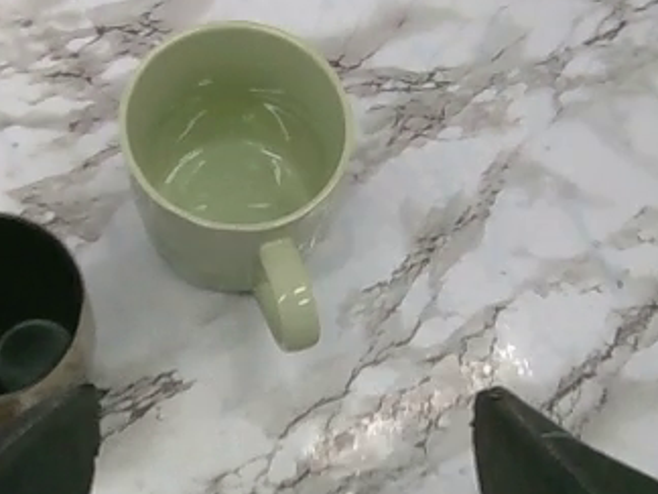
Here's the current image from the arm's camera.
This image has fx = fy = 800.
To bring the tool in line with the green mug located at x=234, y=114, nudge it left.
Moving straight along its axis, the tool tip reaches the level of the green mug located at x=234, y=114 after 8 inches.
